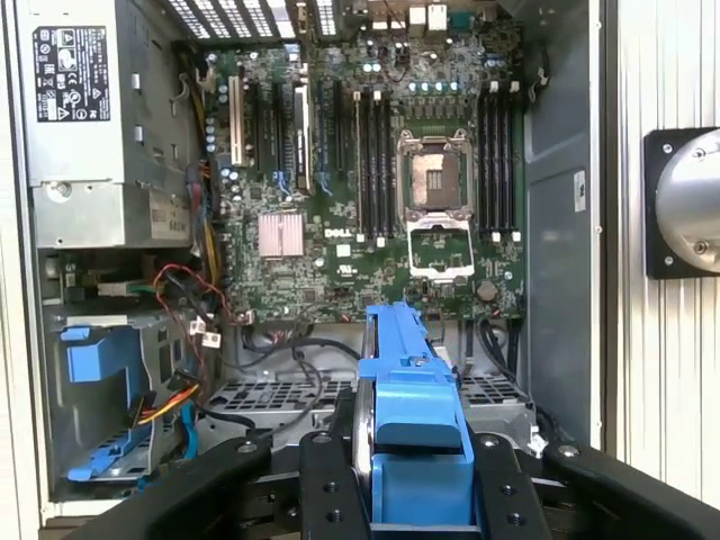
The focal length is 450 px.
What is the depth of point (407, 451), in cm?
10.1
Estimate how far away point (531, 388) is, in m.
0.47
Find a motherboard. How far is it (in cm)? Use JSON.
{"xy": [366, 152], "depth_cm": 45.2}
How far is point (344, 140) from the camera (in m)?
0.45
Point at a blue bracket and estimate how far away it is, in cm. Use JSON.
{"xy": [423, 458], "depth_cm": 9.9}
